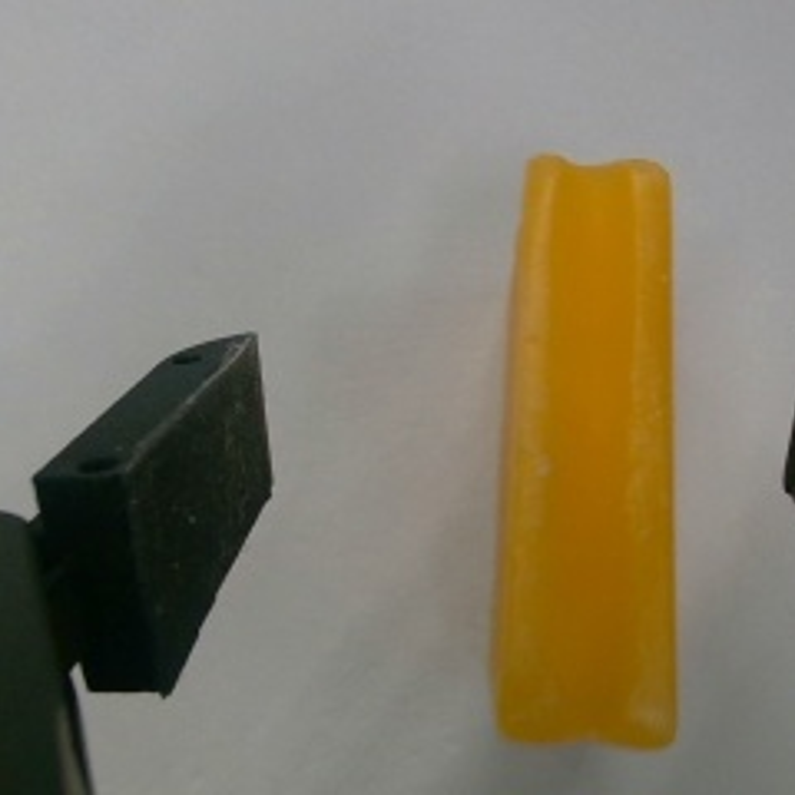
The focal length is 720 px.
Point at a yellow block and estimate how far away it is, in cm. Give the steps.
Pixel: (584, 621)
Opposite edges: (584, 167), (584, 737)
Size in the image = 737 - 167 = 570 px
Actual size: about 10.5 cm
Depth = focal length * actual size / size in the image = 720 * 10.5 / 570 = 13.3 cm
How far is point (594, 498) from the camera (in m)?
0.12
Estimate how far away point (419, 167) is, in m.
0.21
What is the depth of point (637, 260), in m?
0.14
